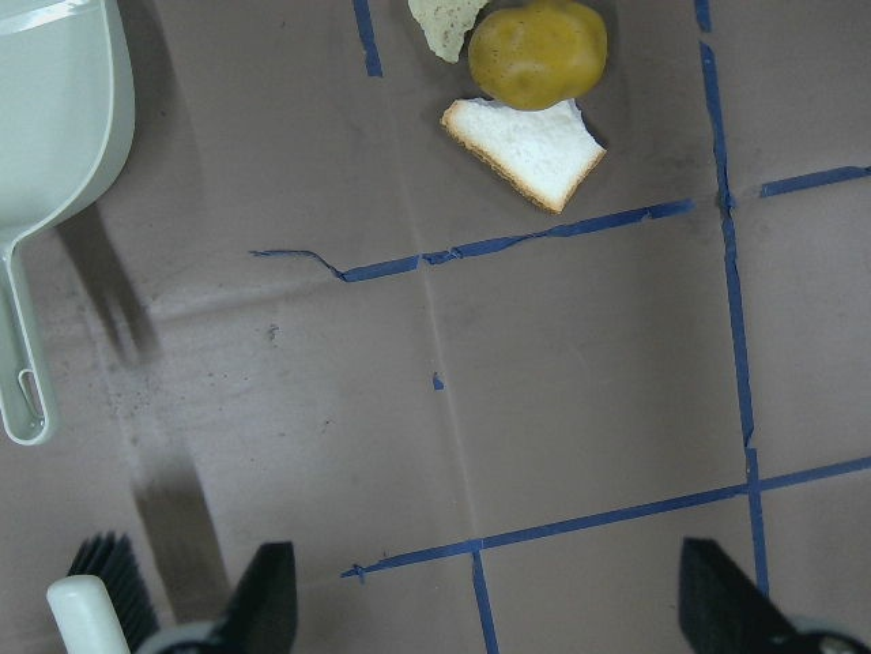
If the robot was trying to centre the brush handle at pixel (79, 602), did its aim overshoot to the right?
yes
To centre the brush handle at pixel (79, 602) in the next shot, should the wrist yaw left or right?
left
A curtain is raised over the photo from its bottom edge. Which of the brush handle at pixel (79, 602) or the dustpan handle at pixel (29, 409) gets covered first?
the brush handle
